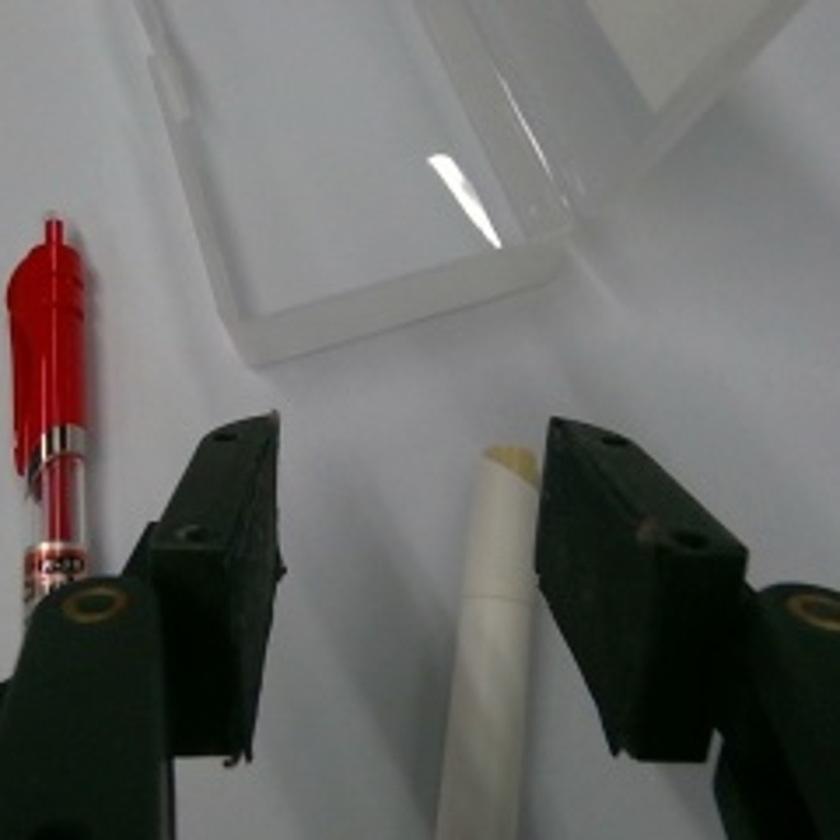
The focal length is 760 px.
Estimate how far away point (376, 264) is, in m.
0.169
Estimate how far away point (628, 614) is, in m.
0.074
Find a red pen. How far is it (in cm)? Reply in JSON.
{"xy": [50, 397], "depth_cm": 15.2}
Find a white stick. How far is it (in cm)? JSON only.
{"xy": [488, 684], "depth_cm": 13.0}
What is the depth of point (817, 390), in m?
0.153
